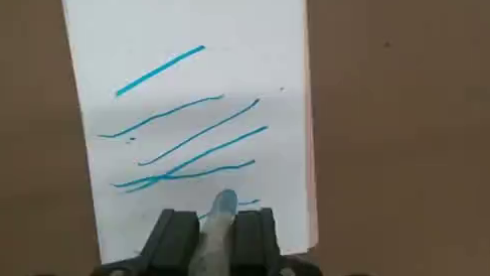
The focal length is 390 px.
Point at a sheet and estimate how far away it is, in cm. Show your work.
Pixel: (189, 81)
Opposite edges: (81, 111), (310, 98)
Span in pixels = √((310 - 81)² + (111 - 98)²) = 229 px
Real span ≈ 22.0 cm
Distance from the camera = focal length × real span / span in pixels = 390 × 22.0 / 229 = 37.5 cm
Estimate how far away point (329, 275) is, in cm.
43.0
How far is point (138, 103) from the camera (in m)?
0.368
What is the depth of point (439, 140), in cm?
42.0
